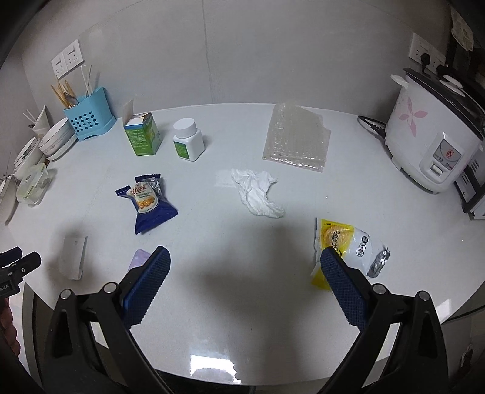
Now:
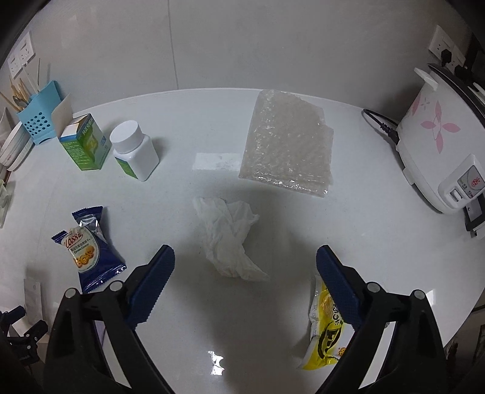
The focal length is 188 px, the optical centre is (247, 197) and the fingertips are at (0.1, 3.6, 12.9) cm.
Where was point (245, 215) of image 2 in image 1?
[267, 178]
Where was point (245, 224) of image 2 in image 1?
[267, 182]
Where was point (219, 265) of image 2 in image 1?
[250, 206]
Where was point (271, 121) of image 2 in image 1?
[283, 124]
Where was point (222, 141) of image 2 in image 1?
[249, 137]
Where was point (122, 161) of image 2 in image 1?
[180, 144]
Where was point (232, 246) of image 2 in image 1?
[259, 196]
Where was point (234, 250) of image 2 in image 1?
[260, 198]
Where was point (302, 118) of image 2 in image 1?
[305, 122]
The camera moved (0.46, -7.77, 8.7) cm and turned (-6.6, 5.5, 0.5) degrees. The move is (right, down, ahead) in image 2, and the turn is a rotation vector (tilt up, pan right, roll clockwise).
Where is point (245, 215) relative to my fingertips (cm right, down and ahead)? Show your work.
Match in image 1: (267, 178)
Lens distortion: small
Corrected for the turn = (267, 178) rotated by (6.6, -5.5, -0.5) degrees = (249, 156)
Disparity in y = 156 - 215 = -59 px
Pixels from centre = 156 - 197 = -41 px
Depth = (focal length × move down - pixels from centre × move ahead) / disparity = (188 × (-7.77) - (-41) × 8.7) / (-59) = (-1460.76 - (-356.7)) / (-59) = -1104.06 / (-59) = 18.7 cm
Right of the camera = (x - centre x) × depth / focal length = (245 - 247) × 18.7 / 188 = -0.2 cm
Down from the camera = (y - centre y) × depth / focal length = (215 - 197) × 18.7 / 188 = 1.8 cm
From the fingertips = (right, down, depth) - fingertips = (-0.2, 1.8, 18.7) - (0.1, 3.6, 12.9) = (-0.3, -1.8, 5.8) cm
Between the fingers? no
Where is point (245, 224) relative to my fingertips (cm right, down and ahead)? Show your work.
Match in image 1: (267, 182)
Lens distortion: small
Corrected for the turn = (267, 182) rotated by (6.6, -5.5, -0.5) degrees = (249, 160)
Disparity in y = 160 - 224 = -64 px
Pixels from centre = 160 - 197 = -37 px
Depth = (focal length × move down - pixels from centre × move ahead) / disparity = (188 × (-7.77) - (-37) × 8.7) / (-64) = (-1460.76 - (-321.9)) / (-64) = -1138.86 / (-64) = 17.8 cm
Right of the camera = (x - centre x) × depth / focal length = (245 - 247) × 17.8 / 188 = -0.2 cm
Down from the camera = (y - centre y) × depth / focal length = (224 - 197) × 17.8 / 188 = 2.6 cm
From the fingertips = (right, down, depth) - fingertips = (-0.2, 2.6, 17.8) - (0.1, 3.6, 12.9) = (-0.3, -1.0, 4.9) cm
Between the fingers? no
